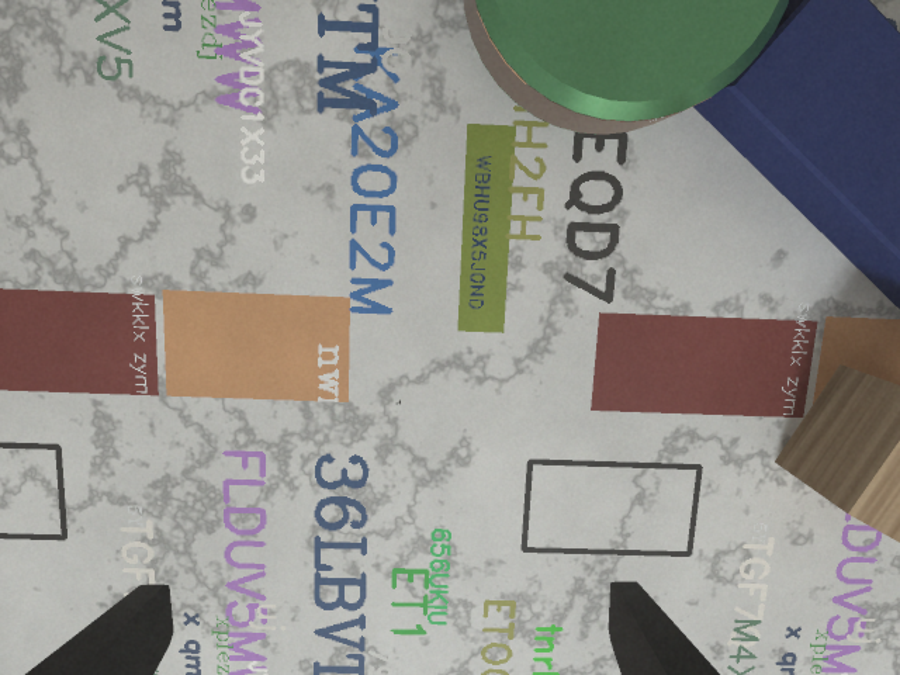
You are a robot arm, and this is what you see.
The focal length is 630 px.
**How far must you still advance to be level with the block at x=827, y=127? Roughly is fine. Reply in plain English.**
Approx. 8 cm.

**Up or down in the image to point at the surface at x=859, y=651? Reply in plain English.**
Shift down, then it points at the surface at x=859, y=651.

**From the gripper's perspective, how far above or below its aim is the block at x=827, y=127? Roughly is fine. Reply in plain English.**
Around 9 cm up, I think.

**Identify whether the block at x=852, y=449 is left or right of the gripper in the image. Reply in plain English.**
Right for the block at x=852, y=449.

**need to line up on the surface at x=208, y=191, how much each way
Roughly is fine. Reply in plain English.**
The offset is 6 cm left and 7 cm up.

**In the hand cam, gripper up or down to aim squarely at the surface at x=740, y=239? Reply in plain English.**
In the picture, up.

